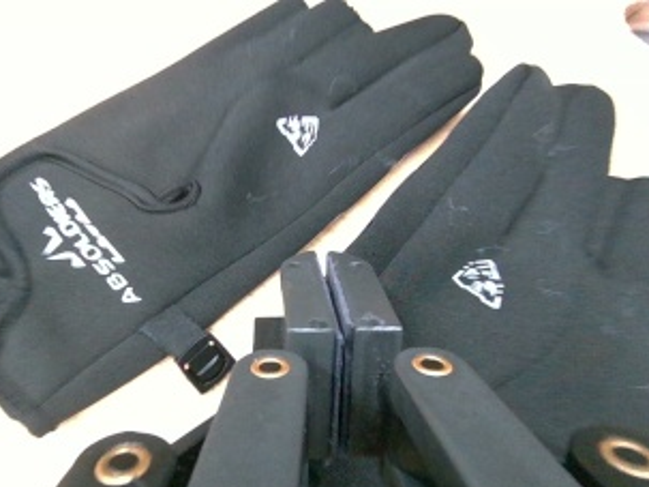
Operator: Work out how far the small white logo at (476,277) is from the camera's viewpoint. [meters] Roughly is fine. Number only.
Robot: 0.13
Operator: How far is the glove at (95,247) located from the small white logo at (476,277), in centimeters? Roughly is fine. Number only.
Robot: 11
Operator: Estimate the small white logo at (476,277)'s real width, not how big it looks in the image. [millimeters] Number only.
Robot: 12
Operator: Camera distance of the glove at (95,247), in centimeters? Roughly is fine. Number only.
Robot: 14
